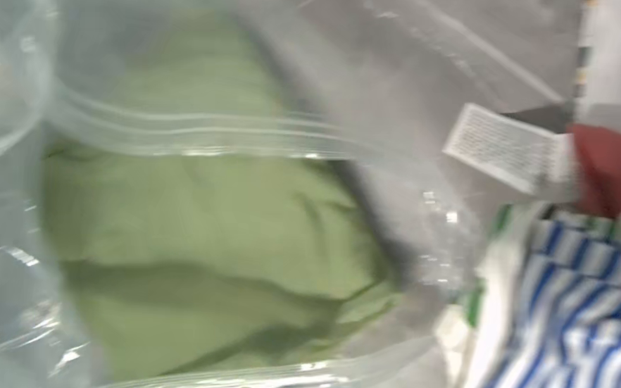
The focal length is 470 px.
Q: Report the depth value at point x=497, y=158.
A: 25.4 cm
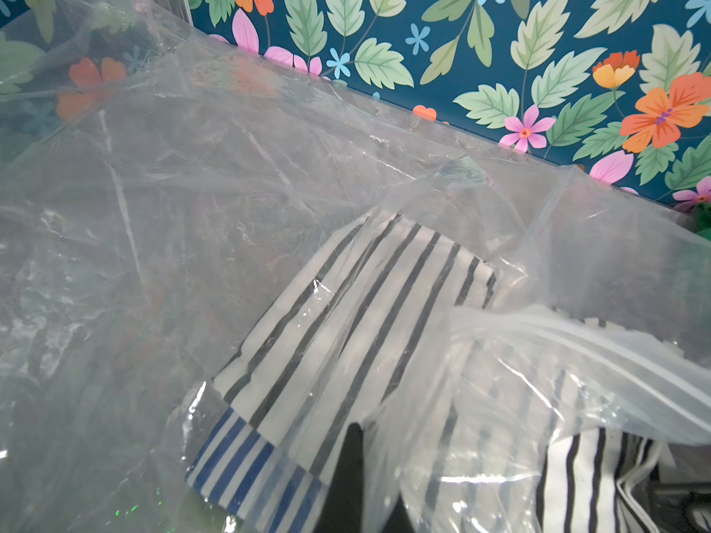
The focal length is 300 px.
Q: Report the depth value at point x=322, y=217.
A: 26.7 cm
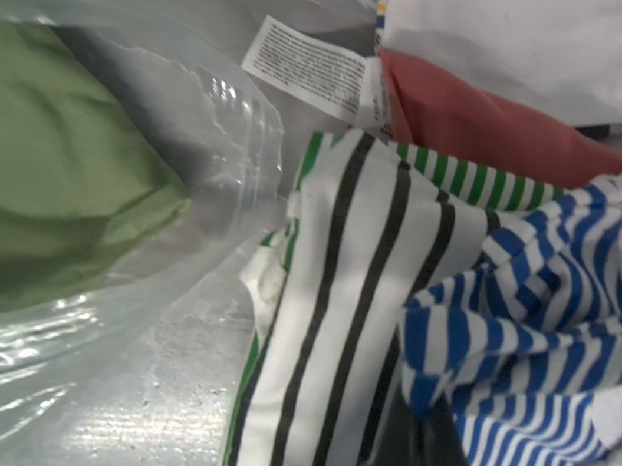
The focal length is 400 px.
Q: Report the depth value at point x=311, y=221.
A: 14.3 cm
